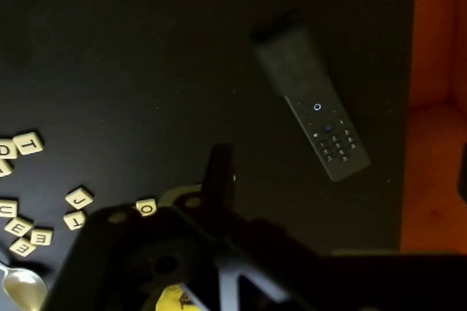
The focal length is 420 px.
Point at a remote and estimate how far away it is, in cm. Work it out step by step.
Pixel: (334, 134)
Opposite edges: (289, 108), (333, 86)
Size in pixels = √((333 − 289)² + (108 − 86)²) = 49 px
Actual size ≈ 4.4 cm
Distance = focal length × actual size / size in pixels = 420 × 4.4 / 49 = 37.7 cm
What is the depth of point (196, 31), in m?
0.36
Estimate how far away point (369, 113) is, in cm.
44.1
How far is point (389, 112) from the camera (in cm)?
44.6
